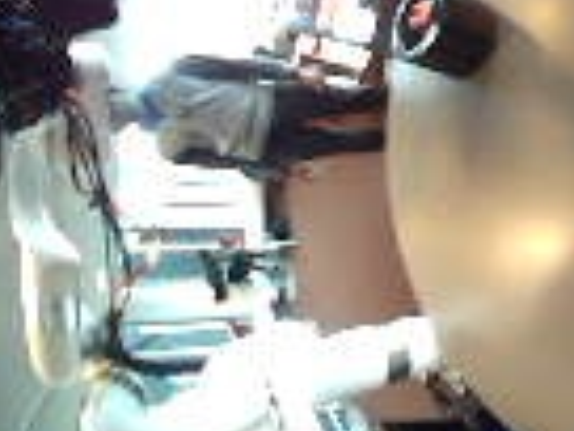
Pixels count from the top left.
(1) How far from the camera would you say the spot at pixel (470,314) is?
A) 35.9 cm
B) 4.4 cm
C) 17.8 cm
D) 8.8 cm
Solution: A) 35.9 cm
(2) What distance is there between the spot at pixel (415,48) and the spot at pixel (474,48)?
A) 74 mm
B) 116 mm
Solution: A) 74 mm
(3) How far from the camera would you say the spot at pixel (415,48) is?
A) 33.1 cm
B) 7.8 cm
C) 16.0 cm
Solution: A) 33.1 cm
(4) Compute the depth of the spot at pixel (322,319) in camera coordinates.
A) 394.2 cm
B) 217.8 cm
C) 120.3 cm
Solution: A) 394.2 cm
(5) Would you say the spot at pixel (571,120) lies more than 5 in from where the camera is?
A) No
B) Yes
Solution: B) Yes
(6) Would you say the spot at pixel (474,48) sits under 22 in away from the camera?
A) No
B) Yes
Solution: B) Yes
